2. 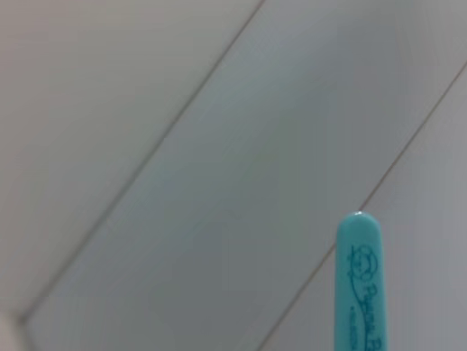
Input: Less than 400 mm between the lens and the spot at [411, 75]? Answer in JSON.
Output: {"estimate": false}
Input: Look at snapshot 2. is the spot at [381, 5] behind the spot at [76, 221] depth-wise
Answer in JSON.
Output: {"estimate": false}
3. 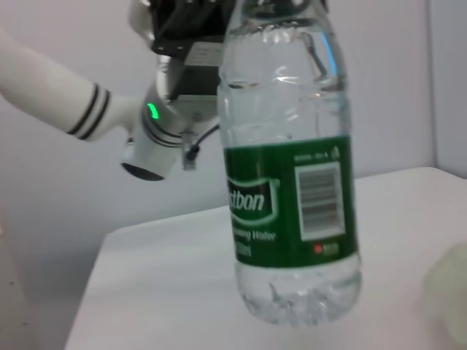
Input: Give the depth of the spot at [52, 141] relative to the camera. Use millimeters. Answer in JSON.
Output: {"estimate_mm": 727}
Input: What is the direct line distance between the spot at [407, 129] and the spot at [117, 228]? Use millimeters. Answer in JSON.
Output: {"estimate_mm": 554}
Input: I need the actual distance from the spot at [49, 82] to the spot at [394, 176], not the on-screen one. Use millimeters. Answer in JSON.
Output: {"estimate_mm": 614}
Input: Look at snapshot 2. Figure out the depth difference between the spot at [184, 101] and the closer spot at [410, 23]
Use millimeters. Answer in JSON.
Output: {"estimate_mm": 257}
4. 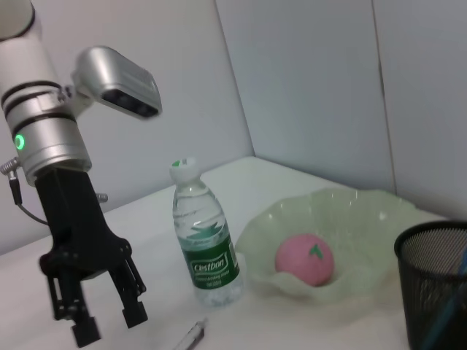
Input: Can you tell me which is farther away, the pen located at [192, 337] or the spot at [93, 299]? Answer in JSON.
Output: {"estimate": "spot at [93, 299]"}
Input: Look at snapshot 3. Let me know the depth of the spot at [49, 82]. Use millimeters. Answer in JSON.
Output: {"estimate_mm": 392}
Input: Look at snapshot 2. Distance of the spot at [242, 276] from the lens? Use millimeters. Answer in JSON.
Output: {"estimate_mm": 640}
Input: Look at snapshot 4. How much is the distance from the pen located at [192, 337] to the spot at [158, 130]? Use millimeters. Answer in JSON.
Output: {"estimate_mm": 550}
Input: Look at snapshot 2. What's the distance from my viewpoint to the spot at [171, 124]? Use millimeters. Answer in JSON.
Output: {"estimate_mm": 902}
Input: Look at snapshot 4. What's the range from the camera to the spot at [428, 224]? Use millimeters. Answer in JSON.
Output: {"estimate_mm": 390}
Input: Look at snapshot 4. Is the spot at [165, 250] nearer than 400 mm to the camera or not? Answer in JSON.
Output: {"estimate": false}
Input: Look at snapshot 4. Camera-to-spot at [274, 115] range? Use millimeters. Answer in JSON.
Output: {"estimate_mm": 893}
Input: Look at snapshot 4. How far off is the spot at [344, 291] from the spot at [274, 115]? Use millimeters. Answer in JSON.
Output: {"estimate_mm": 498}
